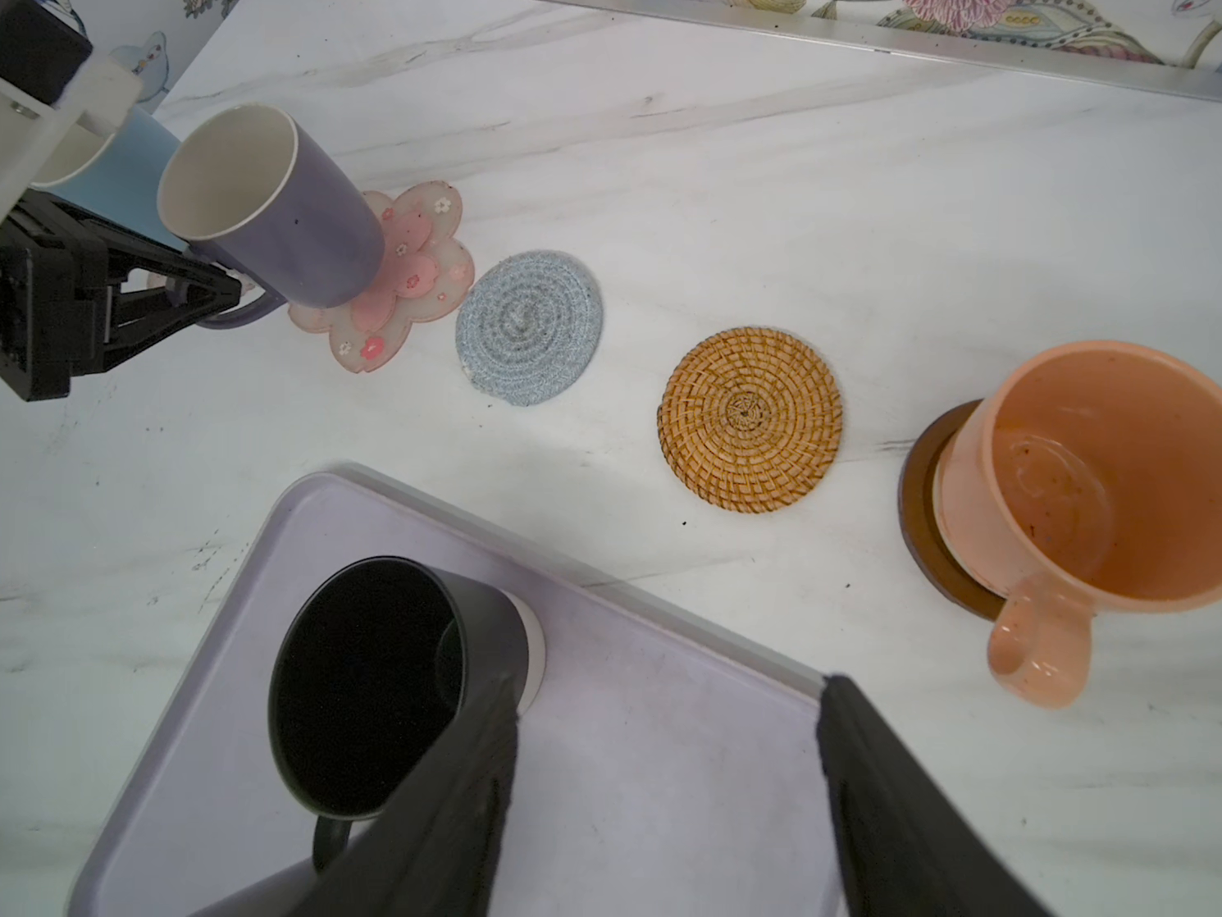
(1) To make space for a caption beside the purple-grey cup, away from the peach mug, should the image be padded on the left or right edge?
Solution: left
(2) Poking the peach mug so it moves away from the image's vertical centre line: right or left side?
Solution: left
(3) If the camera panned right, would the purple-grey cup's distance from the centre of the view grow?
Solution: yes
